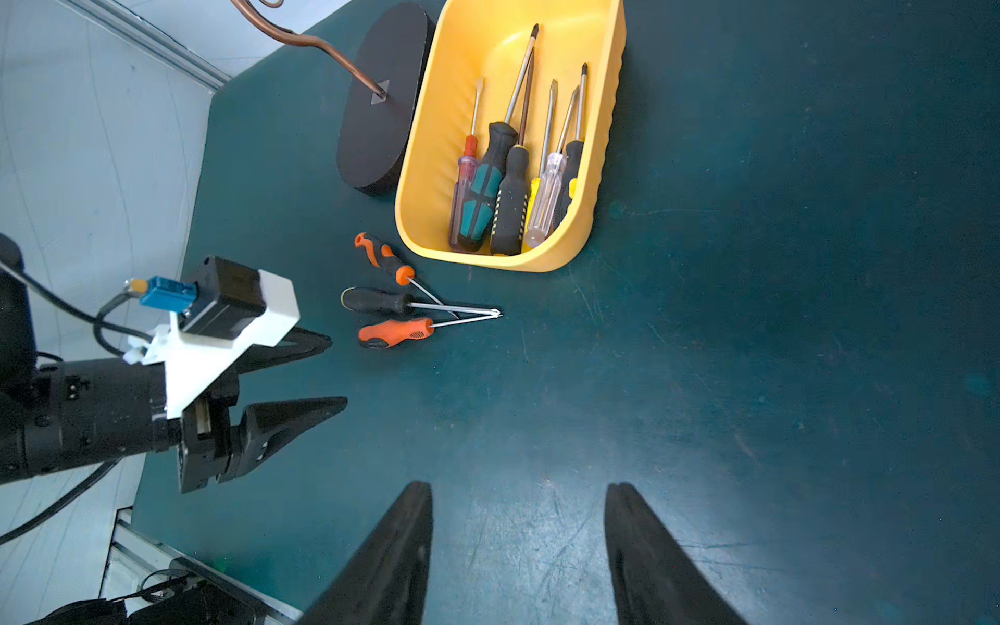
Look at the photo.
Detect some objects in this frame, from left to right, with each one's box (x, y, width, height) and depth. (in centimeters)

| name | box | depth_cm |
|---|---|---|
| black oval lamp base | [337, 3, 97, 192] | 41.4 |
| black screwdriver | [341, 287, 160, 30] | 34.9 |
| orange screwdriver | [355, 232, 105, 87] | 38.3 |
| orange screwdriver | [359, 311, 143, 38] | 33.7 |
| yellow plastic bin | [395, 0, 231, 272] | 33.6 |
| red screwdriver | [449, 78, 35, 174] | 33.6 |
| teal screwdriver | [458, 24, 81, 228] | 30.8 |
| black screwdriver | [490, 51, 45, 205] | 29.9 |
| clear handle screwdriver | [524, 86, 56, 162] | 28.1 |
| black screwdriver | [553, 63, 35, 169] | 28.9 |

